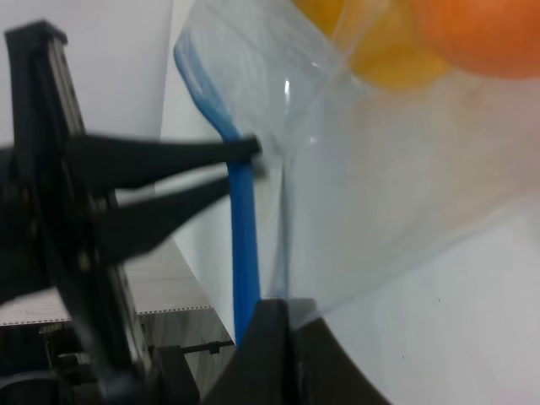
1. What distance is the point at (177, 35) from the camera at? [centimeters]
66.4 cm
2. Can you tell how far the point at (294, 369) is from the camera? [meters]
0.094 m
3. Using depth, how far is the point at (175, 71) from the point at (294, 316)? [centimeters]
62.1 cm
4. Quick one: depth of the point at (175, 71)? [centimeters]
67.8 cm
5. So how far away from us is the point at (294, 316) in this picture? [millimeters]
105 mm
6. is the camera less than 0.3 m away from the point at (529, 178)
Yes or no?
Yes
